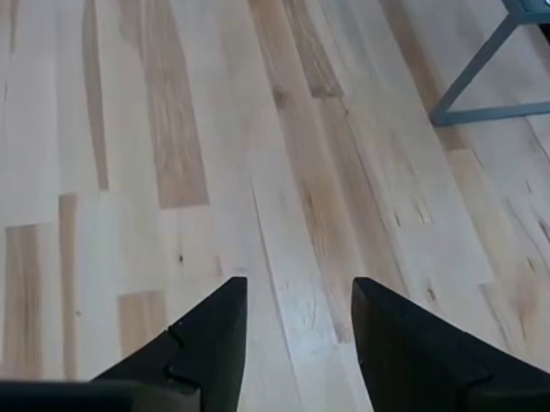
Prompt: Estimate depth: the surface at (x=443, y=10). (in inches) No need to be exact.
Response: 23 in, roughly.

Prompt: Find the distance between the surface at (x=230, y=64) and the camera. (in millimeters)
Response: Its depth is about 487 mm.

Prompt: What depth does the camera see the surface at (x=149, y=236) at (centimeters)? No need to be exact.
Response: Roughly 38 cm.

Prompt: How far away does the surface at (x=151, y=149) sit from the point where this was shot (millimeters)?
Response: The depth is 422 mm.

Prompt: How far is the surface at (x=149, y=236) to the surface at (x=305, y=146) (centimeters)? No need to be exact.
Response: I get 18 cm.

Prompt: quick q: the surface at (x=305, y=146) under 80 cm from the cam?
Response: Yes.

